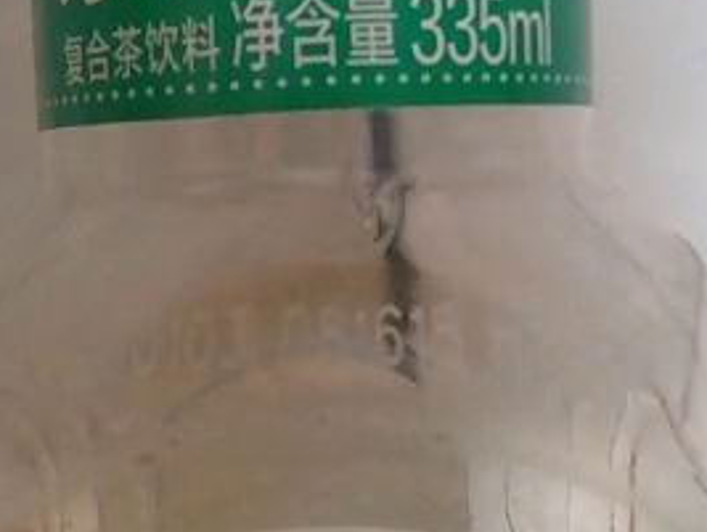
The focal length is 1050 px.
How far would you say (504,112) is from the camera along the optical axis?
0.252 feet

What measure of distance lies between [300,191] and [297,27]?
0.011 m

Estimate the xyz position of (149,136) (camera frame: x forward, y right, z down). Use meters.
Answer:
(0.075, -0.015, -0.009)

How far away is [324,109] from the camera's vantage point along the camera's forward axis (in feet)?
0.240

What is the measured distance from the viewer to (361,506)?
0.059 m

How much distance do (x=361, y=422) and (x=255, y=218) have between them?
1.9 centimetres

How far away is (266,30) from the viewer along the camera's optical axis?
0.236 ft

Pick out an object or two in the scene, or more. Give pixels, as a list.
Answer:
- clear plastic bottle [319,377]

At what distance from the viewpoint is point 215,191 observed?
7.4cm

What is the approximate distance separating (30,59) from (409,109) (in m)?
0.061

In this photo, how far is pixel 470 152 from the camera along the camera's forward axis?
0.252 ft

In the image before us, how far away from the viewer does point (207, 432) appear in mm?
61

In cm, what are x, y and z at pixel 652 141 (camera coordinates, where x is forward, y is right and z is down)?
(12.3, 3.5, -1.5)

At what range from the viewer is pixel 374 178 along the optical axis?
0.245 ft
